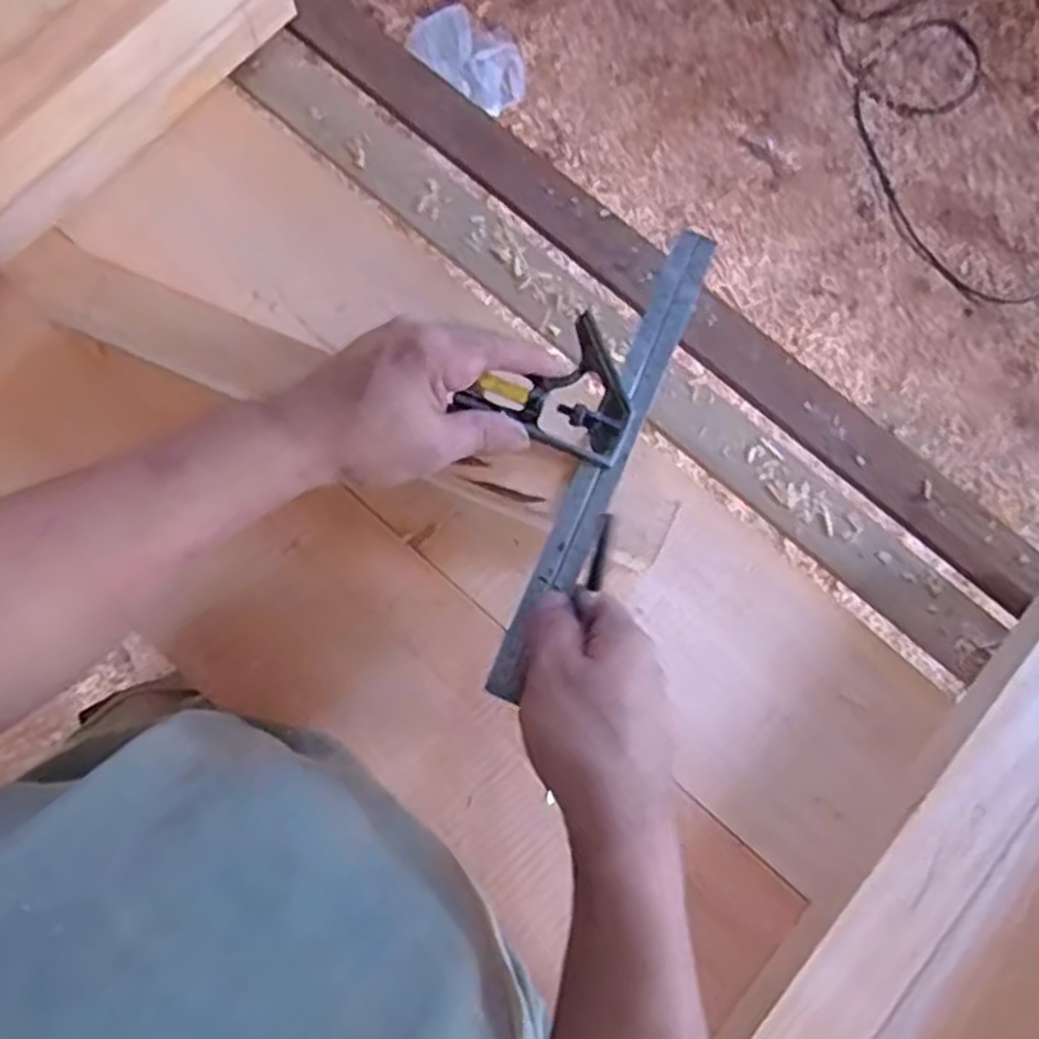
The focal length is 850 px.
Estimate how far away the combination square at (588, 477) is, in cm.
48.6
